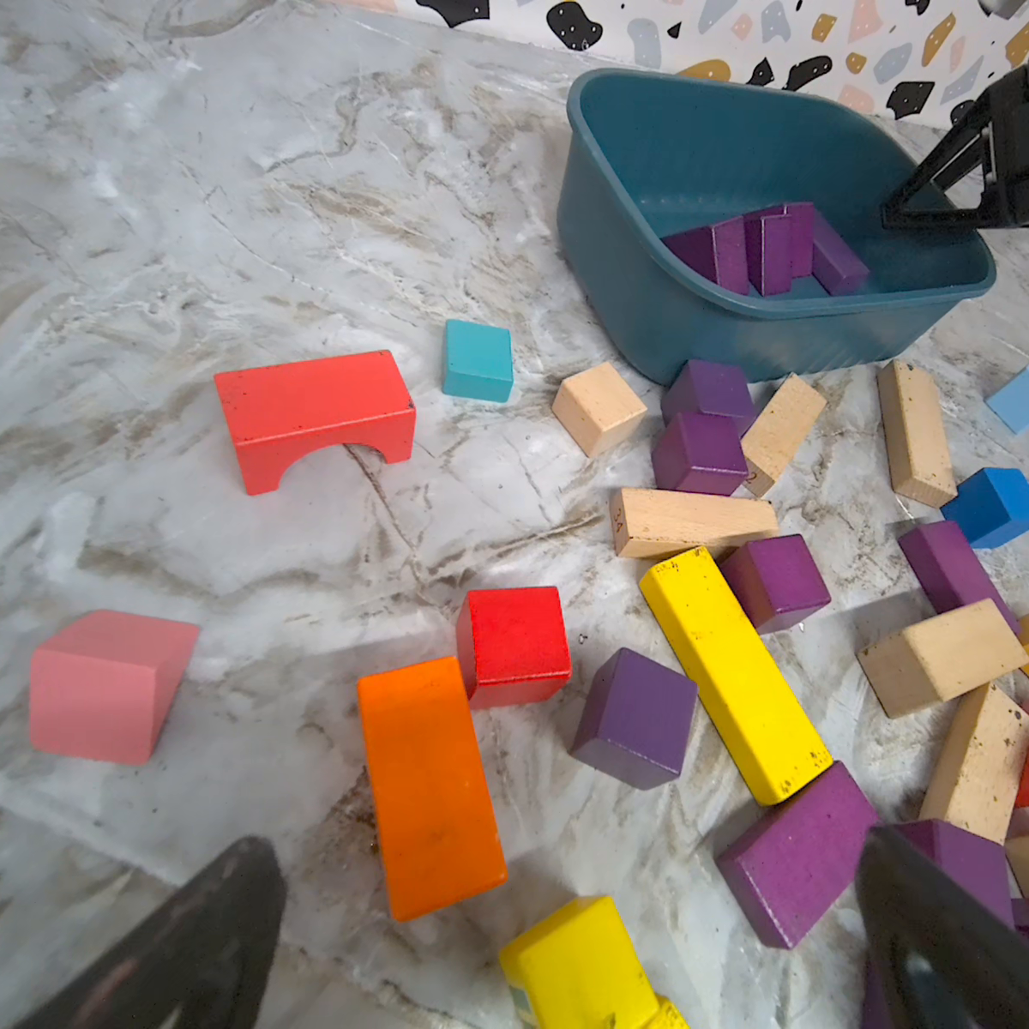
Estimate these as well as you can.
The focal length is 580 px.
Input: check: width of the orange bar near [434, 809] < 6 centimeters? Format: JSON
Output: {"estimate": true}
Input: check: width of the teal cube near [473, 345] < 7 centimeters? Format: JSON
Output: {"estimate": true}
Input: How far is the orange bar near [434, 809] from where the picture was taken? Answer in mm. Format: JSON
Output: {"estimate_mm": 151}
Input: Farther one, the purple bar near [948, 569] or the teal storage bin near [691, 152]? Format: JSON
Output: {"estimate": "teal storage bin"}
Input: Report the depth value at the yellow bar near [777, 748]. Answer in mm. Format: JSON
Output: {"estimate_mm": 203}
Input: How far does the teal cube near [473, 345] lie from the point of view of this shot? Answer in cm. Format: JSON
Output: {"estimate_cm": 24.3}
